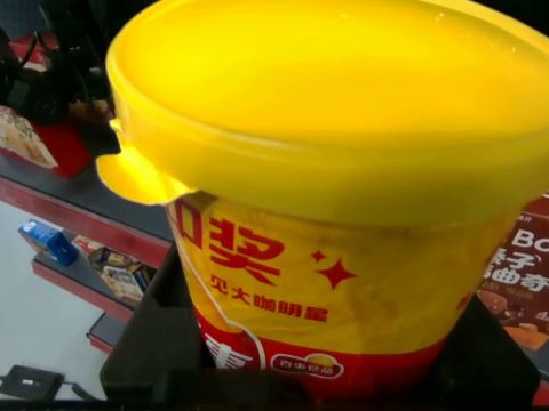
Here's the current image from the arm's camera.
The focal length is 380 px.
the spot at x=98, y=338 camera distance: 1226 millimetres.
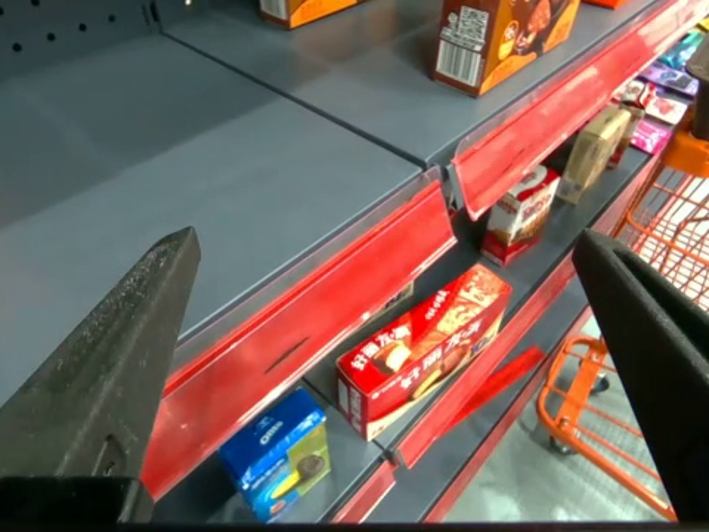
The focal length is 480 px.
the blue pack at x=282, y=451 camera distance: 459 millimetres.
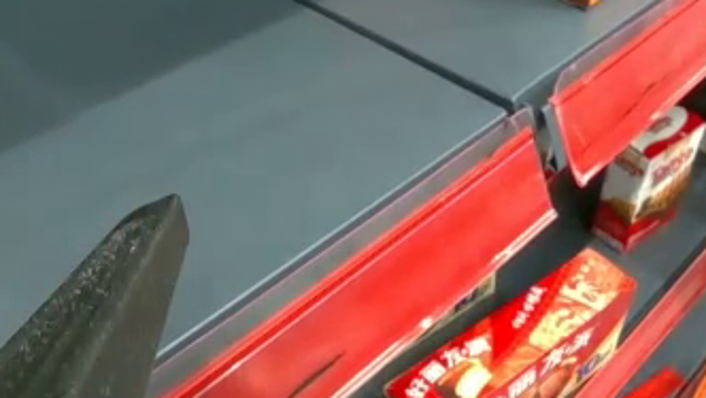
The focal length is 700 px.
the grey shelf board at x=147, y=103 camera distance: 283 millimetres.
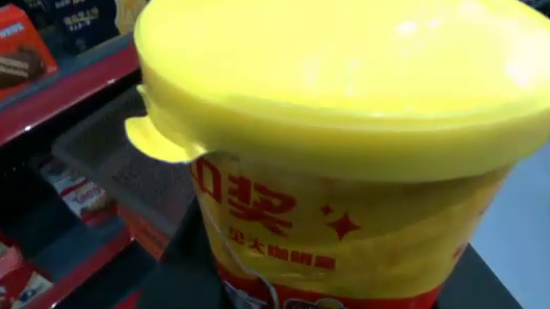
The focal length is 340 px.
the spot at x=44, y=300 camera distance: 721 millimetres.
